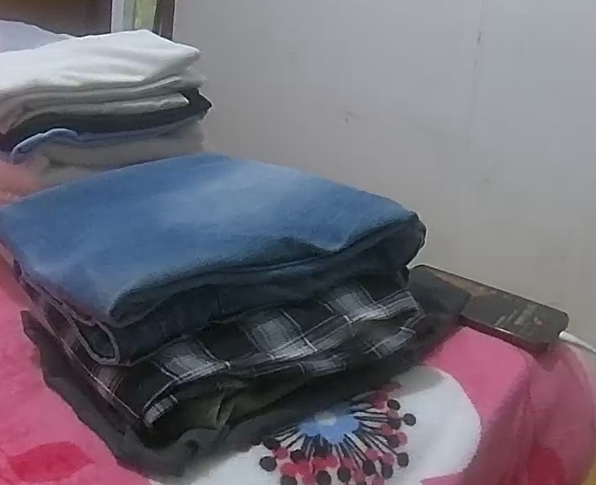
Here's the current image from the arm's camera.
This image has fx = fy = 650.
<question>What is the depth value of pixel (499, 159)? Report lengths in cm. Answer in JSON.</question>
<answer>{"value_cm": 134.2}</answer>
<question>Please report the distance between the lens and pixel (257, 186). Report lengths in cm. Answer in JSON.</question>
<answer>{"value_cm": 51.3}</answer>
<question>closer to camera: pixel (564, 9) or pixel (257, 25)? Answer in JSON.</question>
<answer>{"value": "pixel (564, 9)"}</answer>
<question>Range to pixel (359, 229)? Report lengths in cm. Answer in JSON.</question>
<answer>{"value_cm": 44.9}</answer>
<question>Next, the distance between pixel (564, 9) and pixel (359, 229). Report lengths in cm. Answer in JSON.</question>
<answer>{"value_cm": 98.6}</answer>
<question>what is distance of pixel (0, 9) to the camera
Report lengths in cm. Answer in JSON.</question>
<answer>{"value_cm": 224.4}</answer>
